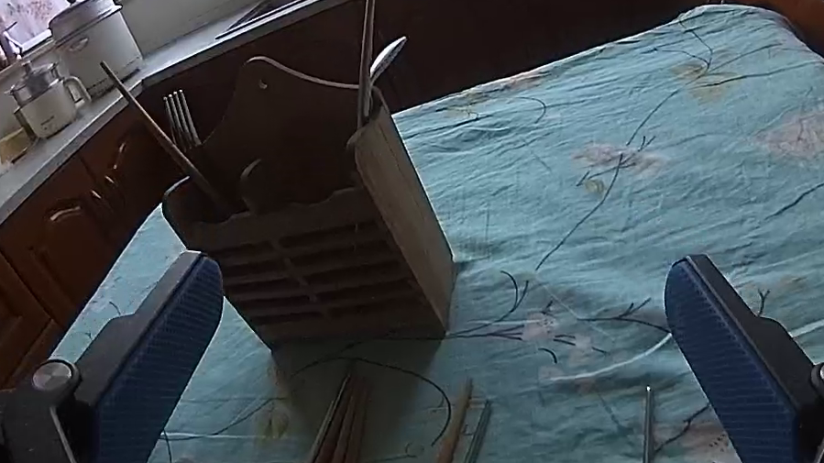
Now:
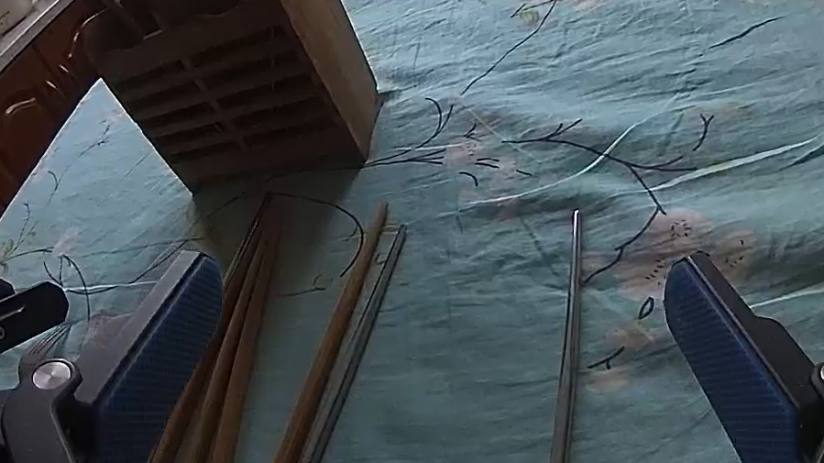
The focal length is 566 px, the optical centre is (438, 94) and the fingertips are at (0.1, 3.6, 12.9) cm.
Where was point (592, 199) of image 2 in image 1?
[662, 376]
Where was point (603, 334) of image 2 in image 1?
out of view
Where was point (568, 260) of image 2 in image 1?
[641, 431]
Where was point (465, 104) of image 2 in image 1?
[540, 280]
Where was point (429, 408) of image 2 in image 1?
out of view
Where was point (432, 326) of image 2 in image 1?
out of view
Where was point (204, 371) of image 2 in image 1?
out of view
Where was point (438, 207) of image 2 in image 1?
[520, 383]
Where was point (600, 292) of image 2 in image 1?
[670, 460]
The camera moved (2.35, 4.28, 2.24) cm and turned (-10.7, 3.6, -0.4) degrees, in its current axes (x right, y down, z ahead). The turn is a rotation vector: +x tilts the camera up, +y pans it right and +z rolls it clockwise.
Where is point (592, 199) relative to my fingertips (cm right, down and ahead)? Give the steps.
Match in image 1: (662, 376)
Lens distortion: too large to triangulate
Depth by eye: about 22.5 cm
Right of the camera: about 6.4 cm
Down from the camera: about 4.3 cm
Offset = (right, down, depth) - fingertips = (6.4, 4.3, 22.5) - (0.1, 3.6, 12.9) = (6.3, 0.7, 9.6) cm
Would the fingertips close on that exact spot? no
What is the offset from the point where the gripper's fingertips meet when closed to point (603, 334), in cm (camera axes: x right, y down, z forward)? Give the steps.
Match in image 1: out of view, so can't triangulate
Depth by eye: about 17.7 cm
Right of the camera: about 5.7 cm
Down from the camera: about 8.3 cm
Offset = (right, down, depth) - fingertips = (5.7, 8.3, 17.7) - (0.1, 3.6, 12.9) = (5.6, 4.7, 4.8) cm
Would the fingertips close on that exact spot? no
